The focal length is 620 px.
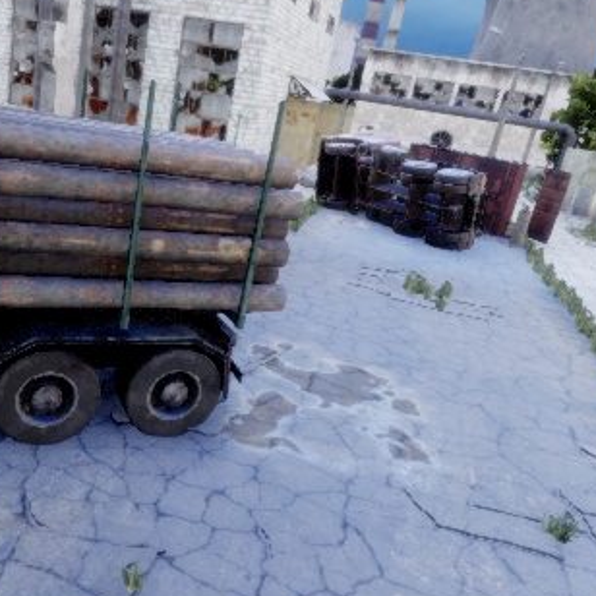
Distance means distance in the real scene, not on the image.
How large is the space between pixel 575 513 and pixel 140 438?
5.54 metres

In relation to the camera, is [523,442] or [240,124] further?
[240,124]

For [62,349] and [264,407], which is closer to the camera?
[62,349]

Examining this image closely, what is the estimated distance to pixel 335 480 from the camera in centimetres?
779

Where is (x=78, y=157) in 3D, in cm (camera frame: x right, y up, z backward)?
(-215, 137, -577)

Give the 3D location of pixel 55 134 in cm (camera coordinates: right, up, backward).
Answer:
(-233, 157, -563)

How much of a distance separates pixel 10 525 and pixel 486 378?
30.0ft

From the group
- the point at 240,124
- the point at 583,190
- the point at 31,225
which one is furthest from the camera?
the point at 583,190

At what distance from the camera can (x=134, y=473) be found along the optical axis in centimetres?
689

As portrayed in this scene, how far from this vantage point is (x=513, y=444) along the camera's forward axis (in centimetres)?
993

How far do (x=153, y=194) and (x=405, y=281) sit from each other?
11682mm

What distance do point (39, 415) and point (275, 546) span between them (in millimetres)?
3107

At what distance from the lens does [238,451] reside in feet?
25.8

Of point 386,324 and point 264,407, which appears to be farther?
point 386,324

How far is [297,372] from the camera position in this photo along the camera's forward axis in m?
10.6

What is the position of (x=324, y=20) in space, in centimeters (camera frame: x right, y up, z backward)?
(127, 1678, -3876)

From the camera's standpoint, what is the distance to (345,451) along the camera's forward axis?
8.51 m

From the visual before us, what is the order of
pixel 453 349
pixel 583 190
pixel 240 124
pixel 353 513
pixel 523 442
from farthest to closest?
pixel 583 190 > pixel 240 124 > pixel 453 349 > pixel 523 442 > pixel 353 513

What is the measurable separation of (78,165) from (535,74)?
64.9m

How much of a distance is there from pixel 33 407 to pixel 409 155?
21156mm

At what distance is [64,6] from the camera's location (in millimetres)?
10148

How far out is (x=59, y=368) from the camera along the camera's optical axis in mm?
6677

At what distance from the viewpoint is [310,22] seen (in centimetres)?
3504
